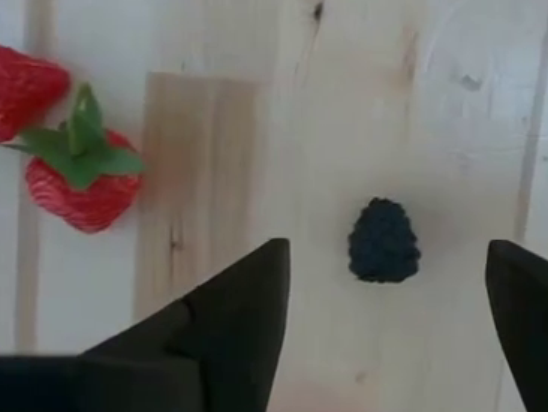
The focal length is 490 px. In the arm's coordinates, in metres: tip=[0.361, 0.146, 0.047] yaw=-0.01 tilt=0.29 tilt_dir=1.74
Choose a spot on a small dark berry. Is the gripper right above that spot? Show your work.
Small dark berry: pixel (385, 240)
Where the gripper would land: (387, 225)
Error right in the image ≈ 0.000 m
Error up in the image ≈ -0.005 m
Image right, in the arm's axes = (cos(yaw), sin(yaw)) = (cos(-0.01), sin(-0.01)) = (1.000, -0.010)
Image up, in the arm's axes = (-sin(yaw), cos(yaw)) = (0.010, 1.000)
Move = error right × image right + error up × image up = 0.000 × (1.000, -0.010) + (-0.005) × (0.010, 1.000) = (0.000, -0.005) m
New position = tip + move = (0.361, 0.146) + (0.000, -0.005) = (0.361, 0.141) m
Distance to move = √(0.000² + (-0.005)²) = 0.005 m
Lined up (within 0.02 m)? 0.005 < 0.02, so yes
